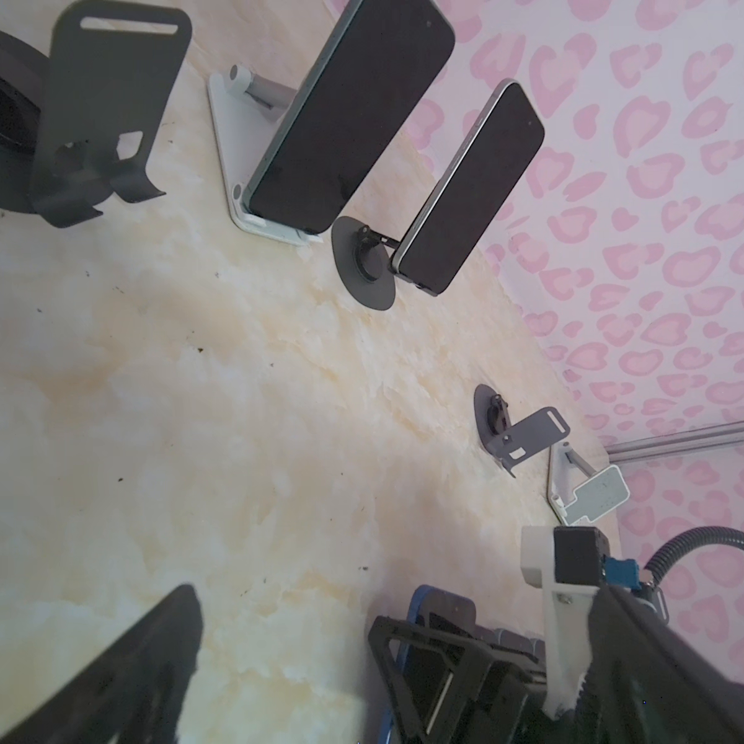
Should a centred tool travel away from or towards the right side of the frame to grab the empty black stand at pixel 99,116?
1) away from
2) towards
1

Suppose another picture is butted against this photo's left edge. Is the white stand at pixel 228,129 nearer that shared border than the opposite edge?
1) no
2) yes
2

